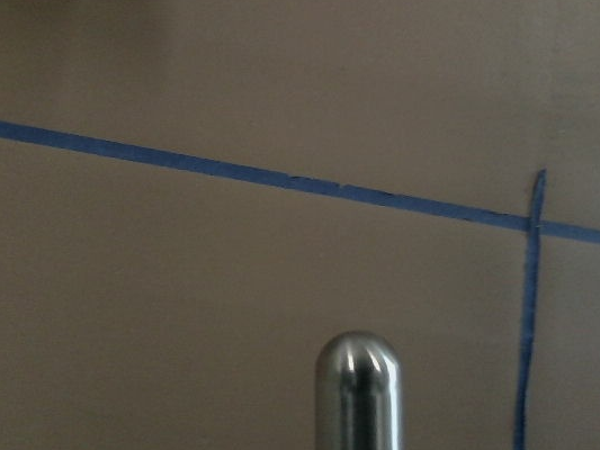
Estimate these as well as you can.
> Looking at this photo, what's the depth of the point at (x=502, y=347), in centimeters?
30.4 cm.
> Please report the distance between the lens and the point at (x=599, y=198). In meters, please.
0.316 m.
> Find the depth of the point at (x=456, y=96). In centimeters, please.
31.4 cm.
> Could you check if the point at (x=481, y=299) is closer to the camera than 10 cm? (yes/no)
No.
